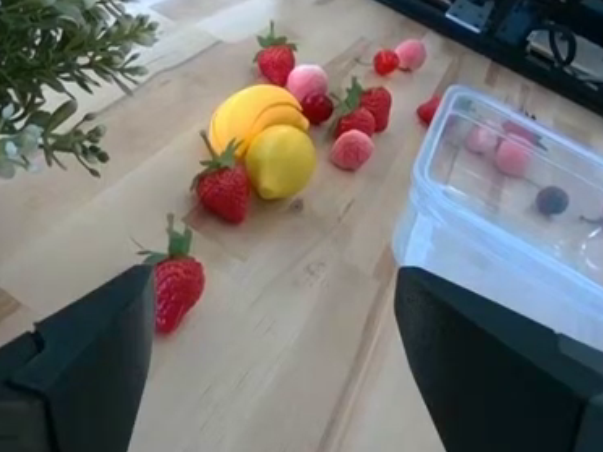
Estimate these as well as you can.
[INFO] lateral correction for the strawberry at x=177, y=285: Left by 3.5 centimetres.
[INFO] sensor-to-strawberry at x=177, y=285 distance: 24.9 centimetres.
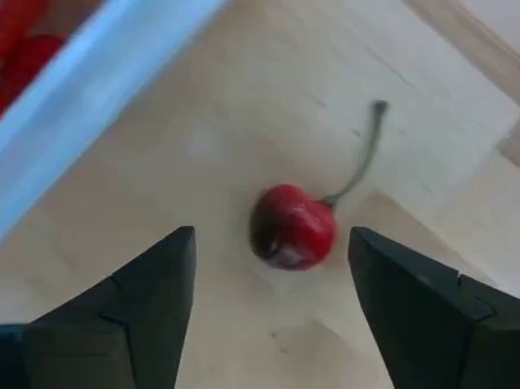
[INFO] sensor-to-red cherry at x=292, y=228 distance: 9.4 centimetres.
